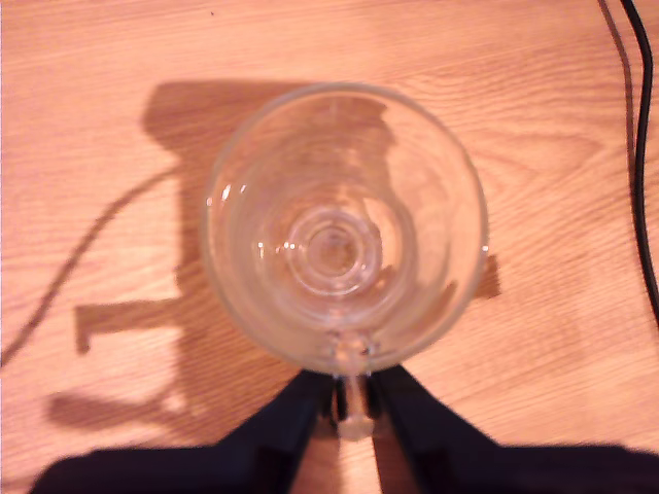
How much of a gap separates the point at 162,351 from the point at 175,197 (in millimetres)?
70

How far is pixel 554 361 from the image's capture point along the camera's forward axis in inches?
9.05

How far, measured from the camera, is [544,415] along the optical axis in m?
0.227

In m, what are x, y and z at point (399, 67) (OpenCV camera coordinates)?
(0.029, -0.095, 0.234)

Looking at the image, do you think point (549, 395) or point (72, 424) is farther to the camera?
point (549, 395)

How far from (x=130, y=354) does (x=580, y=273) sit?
0.218 metres

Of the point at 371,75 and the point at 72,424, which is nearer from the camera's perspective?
the point at 72,424

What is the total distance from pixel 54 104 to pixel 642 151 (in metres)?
0.287

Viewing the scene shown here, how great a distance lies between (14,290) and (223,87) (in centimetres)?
12.8

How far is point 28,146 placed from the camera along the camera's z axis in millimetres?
207

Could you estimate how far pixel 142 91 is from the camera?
8.50 inches

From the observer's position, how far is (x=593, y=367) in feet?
0.762

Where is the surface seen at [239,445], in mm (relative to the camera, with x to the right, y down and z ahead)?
(-17, 32, 79)

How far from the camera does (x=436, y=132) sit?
9.14 inches

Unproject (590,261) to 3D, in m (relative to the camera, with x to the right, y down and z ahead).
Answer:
(0.126, 0.003, 0.237)

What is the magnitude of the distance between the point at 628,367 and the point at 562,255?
6.5 cm

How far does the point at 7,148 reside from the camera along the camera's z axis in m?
0.206

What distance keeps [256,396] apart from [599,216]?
0.192 m

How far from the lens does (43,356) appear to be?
20.0cm

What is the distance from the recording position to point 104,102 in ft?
0.699

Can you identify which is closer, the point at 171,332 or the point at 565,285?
the point at 171,332
